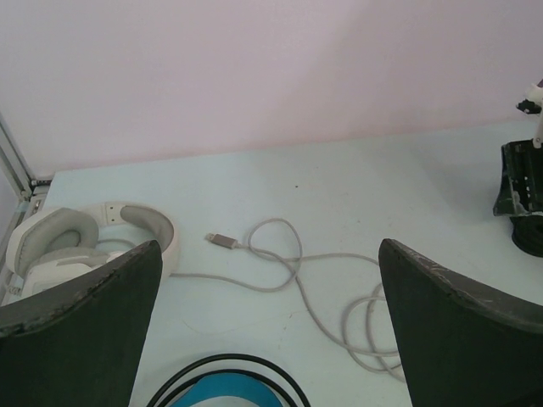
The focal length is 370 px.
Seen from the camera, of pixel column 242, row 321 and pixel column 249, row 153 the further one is pixel column 249, row 153.
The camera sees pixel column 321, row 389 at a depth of 16.1 inches.
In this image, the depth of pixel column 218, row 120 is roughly 28.1 inches.
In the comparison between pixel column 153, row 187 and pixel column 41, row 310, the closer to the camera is pixel column 41, row 310.
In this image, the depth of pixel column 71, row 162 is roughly 27.8 inches.
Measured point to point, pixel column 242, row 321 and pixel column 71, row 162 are 18.9 inches apart.
